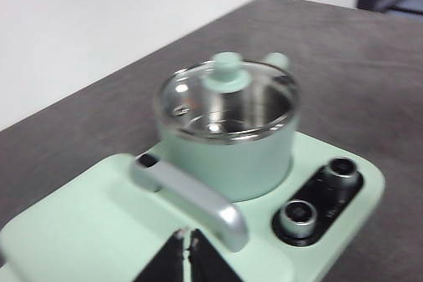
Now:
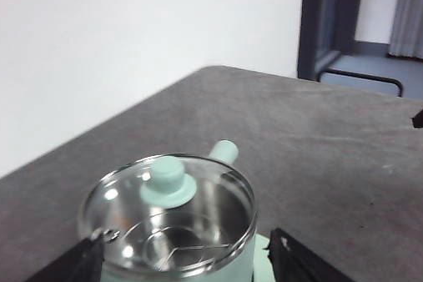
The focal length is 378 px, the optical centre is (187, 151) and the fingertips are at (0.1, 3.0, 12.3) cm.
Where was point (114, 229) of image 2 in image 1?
[183, 107]
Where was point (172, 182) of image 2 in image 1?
[231, 71]
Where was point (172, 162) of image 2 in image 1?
[231, 55]
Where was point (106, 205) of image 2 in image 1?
[176, 95]
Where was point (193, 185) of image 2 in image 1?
[248, 78]
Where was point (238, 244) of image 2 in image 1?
[279, 120]
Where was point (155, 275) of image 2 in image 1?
[215, 138]
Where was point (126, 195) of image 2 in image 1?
[192, 89]
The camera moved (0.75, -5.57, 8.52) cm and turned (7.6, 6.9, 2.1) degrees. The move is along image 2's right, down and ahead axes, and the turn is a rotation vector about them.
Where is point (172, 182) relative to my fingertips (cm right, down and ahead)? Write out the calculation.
Match in image 1: (231, 71)
Lens distortion: small
Corrected for the turn = (231, 71) rotated by (-7.6, -6.9, -2.1) degrees = (183, 122)
Disparity in y = 122 − 182 = -60 px
Pixels from centre = 122 − 151 = -29 px
Depth = (focal length × move down − pixels from centre × move ahead) / disparity = (378 × (-5.57) − (-29) × 8.52) / (-60) = (-2105.46 − (-247.08)) / (-60) = -1858.38 / (-60) = 31.0 cm
Right of the camera = (x − centre x) × depth / focal length = (172 − 187) × 31.0 / 378 = -1.2 cm
Down from the camera = (y − centre y) × depth / focal length = (182 − 151) × 31.0 / 378 = 2.5 cm
From the fingertips = (right, down, depth) − fingertips = (-1.2, 2.5, 31.0) − (0.1, 3.0, 12.3) = (-1.3, -0.5, 18.7) cm
Between the fingers? no
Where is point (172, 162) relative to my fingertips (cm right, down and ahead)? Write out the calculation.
Match in image 1: (231, 55)
Lens distortion: small
Corrected for the turn = (231, 55) rotated by (-7.6, -6.9, -2.1) degrees = (182, 107)
Disparity in y = 107 − 162 = -55 px
Pixels from centre = 107 − 151 = -44 px
Depth = (focal length × move down − pixels from centre × move ahead) / disparity = (378 × (-5.57) − (-44) × 8.52) / (-55) = (-2105.46 − (-374.88)) / (-55) = -1730.58 / (-55) = 31.5 cm
Right of the camera = (x − centre x) × depth / focal length = (172 − 187) × 31.5 / 378 = -1.2 cm
Down from the camera = (y − centre y) × depth / focal length = (162 − 151) × 31.5 / 378 = 0.9 cm
From the fingertips = (right, down, depth) − fingertips = (-1.2, 0.9, 31.5) − (0.1, 3.0, 12.3) = (-1.3, -2.1, 19.2) cm
Between the fingers? no
